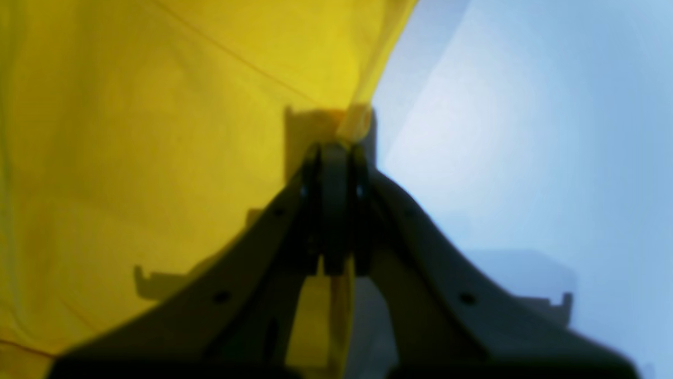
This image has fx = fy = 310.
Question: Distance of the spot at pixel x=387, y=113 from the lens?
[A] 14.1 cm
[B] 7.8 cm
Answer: [A] 14.1 cm

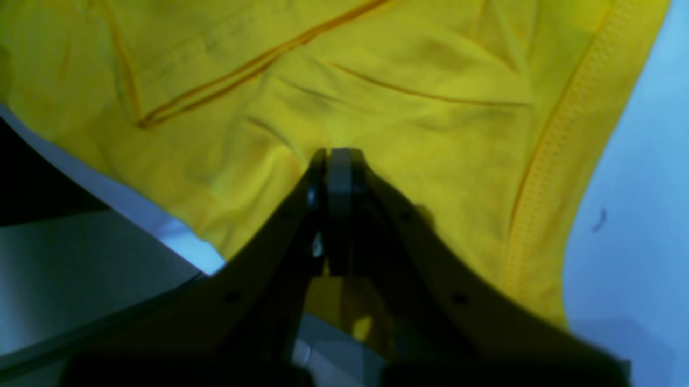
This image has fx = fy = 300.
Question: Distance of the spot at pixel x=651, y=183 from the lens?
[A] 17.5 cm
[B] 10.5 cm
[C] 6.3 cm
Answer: [B] 10.5 cm

